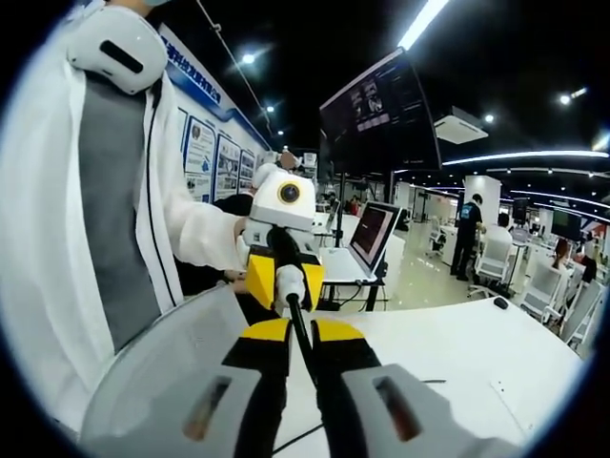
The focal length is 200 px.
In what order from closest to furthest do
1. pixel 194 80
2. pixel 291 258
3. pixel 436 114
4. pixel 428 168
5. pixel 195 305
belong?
pixel 291 258
pixel 195 305
pixel 428 168
pixel 194 80
pixel 436 114

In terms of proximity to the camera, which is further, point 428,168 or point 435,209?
point 435,209

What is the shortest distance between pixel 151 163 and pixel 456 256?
405.8 centimetres

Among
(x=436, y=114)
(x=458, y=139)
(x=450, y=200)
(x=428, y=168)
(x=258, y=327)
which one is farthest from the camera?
(x=450, y=200)

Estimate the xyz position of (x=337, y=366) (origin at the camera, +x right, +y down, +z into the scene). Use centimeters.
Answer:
(1.2, 5.0, 6.1)

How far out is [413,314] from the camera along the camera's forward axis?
0.64 meters

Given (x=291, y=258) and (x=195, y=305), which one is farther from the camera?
(x=195, y=305)

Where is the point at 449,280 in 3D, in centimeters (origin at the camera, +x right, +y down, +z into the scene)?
(250.7, 85.1, 277.0)

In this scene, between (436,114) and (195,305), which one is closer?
(195,305)

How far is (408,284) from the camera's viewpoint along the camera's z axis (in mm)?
2662

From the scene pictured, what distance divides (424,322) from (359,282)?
1.018 feet

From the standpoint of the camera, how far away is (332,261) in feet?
2.52

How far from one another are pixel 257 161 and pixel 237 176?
1189 millimetres

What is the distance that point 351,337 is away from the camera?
0.08m

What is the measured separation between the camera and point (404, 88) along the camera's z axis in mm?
395

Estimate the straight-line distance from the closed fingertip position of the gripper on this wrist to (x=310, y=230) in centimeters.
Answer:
14.2

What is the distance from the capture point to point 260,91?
2.69 meters

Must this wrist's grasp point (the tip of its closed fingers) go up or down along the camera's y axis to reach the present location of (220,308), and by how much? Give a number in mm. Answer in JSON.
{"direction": "down", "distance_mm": 80}

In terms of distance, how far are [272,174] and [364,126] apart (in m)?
0.56

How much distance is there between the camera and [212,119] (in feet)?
6.72

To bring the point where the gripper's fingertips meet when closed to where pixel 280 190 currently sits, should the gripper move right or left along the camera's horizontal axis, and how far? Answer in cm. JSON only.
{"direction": "left", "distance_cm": 3.2}

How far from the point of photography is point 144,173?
0.21m

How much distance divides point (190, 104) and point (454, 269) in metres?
4.67

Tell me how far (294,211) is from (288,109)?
3963 millimetres

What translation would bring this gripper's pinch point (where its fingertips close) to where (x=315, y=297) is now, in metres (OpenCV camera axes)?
(0.003, -0.014, 0.016)

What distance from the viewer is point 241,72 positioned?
203.0 cm

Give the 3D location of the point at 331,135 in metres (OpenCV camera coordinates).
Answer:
(0.124, -0.451, 0.878)
